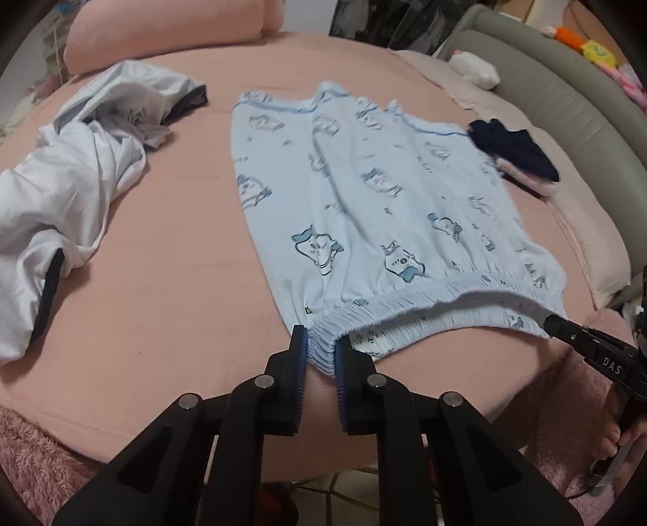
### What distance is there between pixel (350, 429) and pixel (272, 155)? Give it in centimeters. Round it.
about 22 centimeters

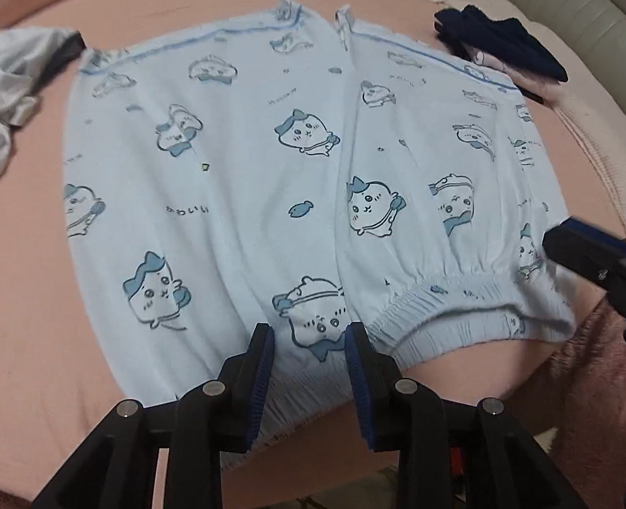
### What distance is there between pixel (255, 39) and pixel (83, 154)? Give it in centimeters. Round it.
about 17 centimeters

